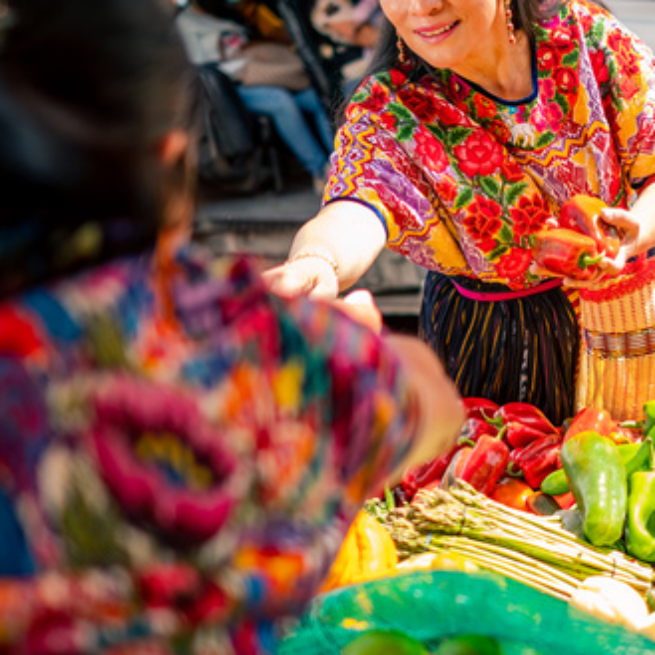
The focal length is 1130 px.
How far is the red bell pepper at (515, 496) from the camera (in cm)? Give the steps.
Endpoints: (490, 494), (530, 509)
True span ~ 8.6 cm
Apparent span = sqrt((530 - 490)**2 + (509 - 494)**2) = 43 px
Depth = focal length * true span / apparent span = 1130 * 8.6 / 43 = 226.0 cm
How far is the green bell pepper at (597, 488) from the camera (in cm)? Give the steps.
Endpoints: (581, 432), (615, 543)
True span ~ 20.9 cm
Apparent span = sqrt((615 - 581)**2 + (543 - 432)**2) = 116 px
Depth = focal length * true span / apparent span = 1130 * 20.9 / 116 = 203.6 cm
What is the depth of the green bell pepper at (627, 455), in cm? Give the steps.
Endpoints: (541, 491), (647, 446)
True span ~ 22.2 cm
Apparent span = sqrt((647 - 541)**2 + (491 - 446)**2) = 115 px
Depth = focal length * true span / apparent span = 1130 * 22.2 / 115 = 218.1 cm
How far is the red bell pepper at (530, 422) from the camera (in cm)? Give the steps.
Endpoints: (501, 430), (557, 430)
True span ~ 12.3 cm
Apparent span = 557 - 501 = 56 px
Depth = focal length * true span / apparent span = 1130 * 12.3 / 56 = 248.2 cm
